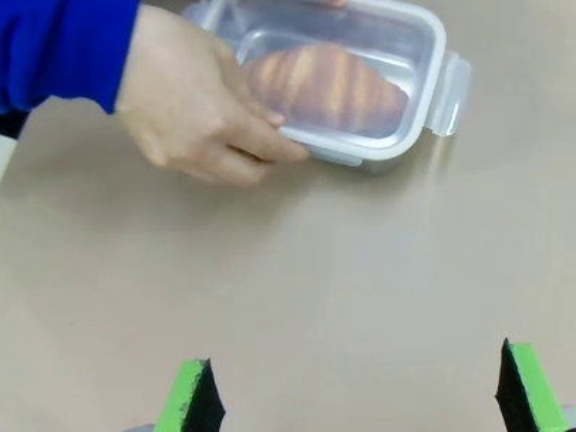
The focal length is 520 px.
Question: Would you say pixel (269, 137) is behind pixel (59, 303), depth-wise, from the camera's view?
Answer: no

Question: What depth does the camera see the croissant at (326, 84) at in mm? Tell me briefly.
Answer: Roughly 390 millimetres from the viewpoint.

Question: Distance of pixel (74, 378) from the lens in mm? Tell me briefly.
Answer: It's 399 millimetres away.

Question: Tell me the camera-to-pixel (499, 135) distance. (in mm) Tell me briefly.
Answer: It's roughly 396 millimetres from the lens.

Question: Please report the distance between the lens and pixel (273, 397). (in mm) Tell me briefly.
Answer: Around 370 millimetres.

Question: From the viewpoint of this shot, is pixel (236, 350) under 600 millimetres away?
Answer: yes

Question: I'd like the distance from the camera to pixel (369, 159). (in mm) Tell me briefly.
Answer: Its depth is about 365 millimetres.

